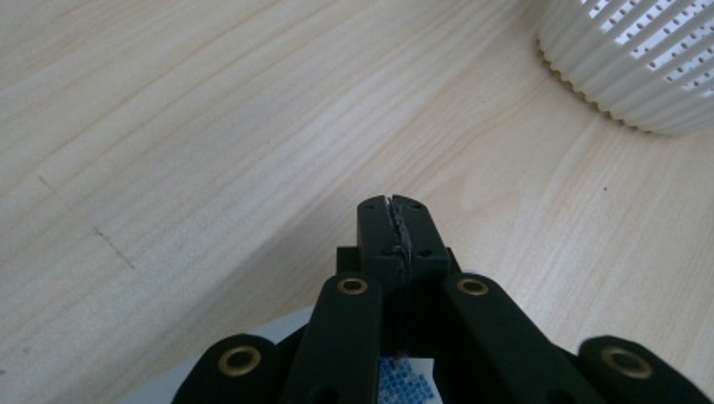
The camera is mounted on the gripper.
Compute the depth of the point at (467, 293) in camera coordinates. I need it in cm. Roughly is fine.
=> Looking through the camera, the point at (467, 293) is about 7 cm away.
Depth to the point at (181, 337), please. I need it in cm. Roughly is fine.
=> From where the picture was taken, the point at (181, 337) is about 11 cm away.
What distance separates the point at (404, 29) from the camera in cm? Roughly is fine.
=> The camera sees the point at (404, 29) at a depth of 17 cm.
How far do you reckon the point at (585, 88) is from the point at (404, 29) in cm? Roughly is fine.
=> As the crow flies, the point at (585, 88) to the point at (404, 29) is 9 cm.
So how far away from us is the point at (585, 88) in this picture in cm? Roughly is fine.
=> The point at (585, 88) sits 17 cm from the camera.
